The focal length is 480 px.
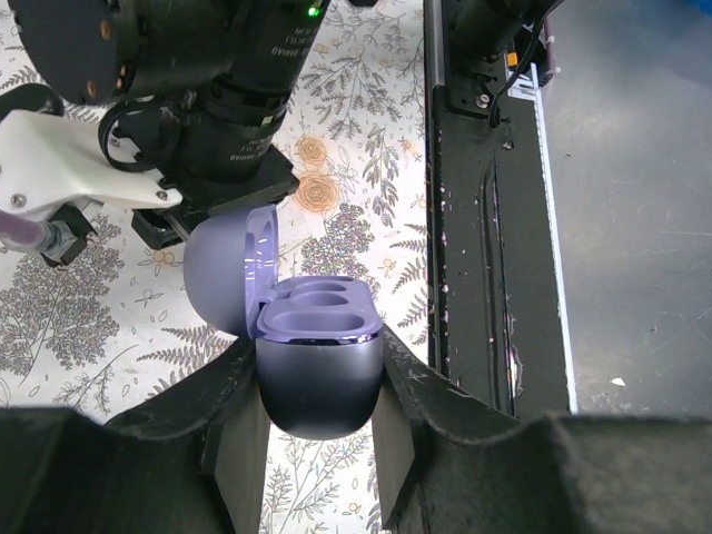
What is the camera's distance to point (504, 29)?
49.4 centimetres

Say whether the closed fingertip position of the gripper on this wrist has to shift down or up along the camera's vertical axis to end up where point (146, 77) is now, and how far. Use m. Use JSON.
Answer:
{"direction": "up", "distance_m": 0.082}

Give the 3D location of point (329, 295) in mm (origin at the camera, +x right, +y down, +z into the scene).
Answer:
(-6, 6, 108)

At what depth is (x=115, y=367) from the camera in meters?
0.335

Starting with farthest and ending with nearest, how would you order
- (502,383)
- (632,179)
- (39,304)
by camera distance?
(632,179), (502,383), (39,304)

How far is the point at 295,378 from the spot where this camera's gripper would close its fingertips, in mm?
57

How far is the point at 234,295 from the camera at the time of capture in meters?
0.094

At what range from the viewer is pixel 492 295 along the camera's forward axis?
1.480 ft

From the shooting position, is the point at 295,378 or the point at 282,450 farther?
the point at 282,450

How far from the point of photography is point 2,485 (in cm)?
3.0

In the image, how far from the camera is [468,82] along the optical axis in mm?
515

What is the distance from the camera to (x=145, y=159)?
225mm

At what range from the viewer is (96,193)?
7.66 inches

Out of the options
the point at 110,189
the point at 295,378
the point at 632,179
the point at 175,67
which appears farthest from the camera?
the point at 632,179

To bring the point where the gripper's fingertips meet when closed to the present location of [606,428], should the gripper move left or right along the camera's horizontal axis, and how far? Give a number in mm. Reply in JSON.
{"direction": "right", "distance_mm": 29}

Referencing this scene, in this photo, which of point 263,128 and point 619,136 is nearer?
point 263,128

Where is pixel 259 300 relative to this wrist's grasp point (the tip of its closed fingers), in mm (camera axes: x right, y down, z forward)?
(-10, -13, -47)

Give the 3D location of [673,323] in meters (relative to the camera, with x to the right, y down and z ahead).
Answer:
(0.326, 0.058, 0.507)

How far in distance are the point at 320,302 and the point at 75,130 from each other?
0.170 metres

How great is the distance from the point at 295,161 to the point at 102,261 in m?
0.184

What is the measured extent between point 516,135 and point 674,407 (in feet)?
1.021

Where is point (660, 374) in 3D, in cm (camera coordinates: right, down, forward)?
(29.7, 10.5, 48.2)

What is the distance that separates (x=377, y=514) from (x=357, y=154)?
0.310m

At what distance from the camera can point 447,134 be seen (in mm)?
494

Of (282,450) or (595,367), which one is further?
(595,367)

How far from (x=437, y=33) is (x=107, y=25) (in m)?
0.464

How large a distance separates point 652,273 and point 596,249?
0.230 ft
